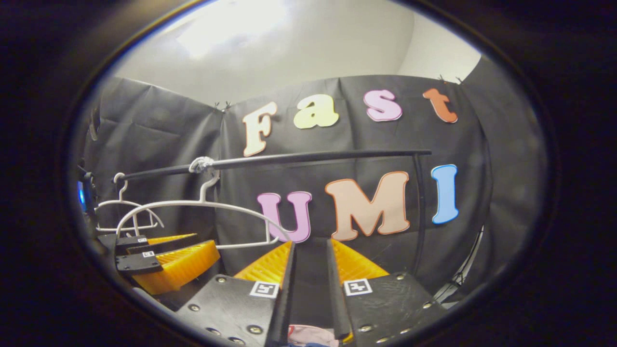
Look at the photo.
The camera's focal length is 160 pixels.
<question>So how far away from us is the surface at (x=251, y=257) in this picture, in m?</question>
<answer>0.725 m</answer>
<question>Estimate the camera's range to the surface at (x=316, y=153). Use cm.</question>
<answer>28.0 cm</answer>
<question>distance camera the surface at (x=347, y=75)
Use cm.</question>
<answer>81.8 cm</answer>
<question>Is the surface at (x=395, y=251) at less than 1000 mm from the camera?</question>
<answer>yes</answer>
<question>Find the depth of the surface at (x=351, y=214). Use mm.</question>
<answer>604 mm</answer>
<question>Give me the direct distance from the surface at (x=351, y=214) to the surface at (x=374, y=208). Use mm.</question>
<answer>100 mm</answer>
